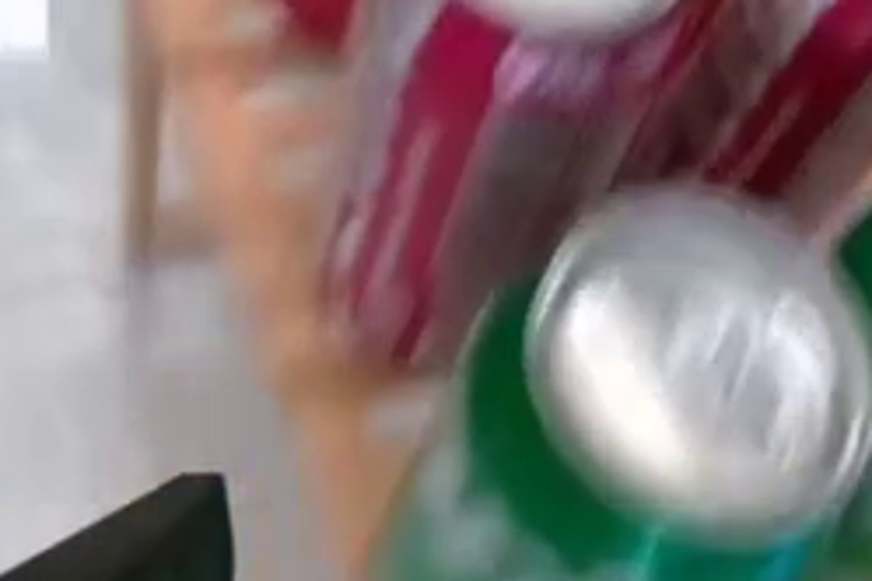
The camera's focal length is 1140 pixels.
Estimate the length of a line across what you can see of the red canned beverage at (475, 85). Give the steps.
True size: about 5.7 cm
Edge pixels: (350, 56), (640, 125)
Size in pixels = sqrt((640 - 350)^2 + (125 - 56)^2) = 298 px
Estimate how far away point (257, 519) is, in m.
0.435
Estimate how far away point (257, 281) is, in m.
0.294
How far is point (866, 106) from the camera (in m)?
0.245
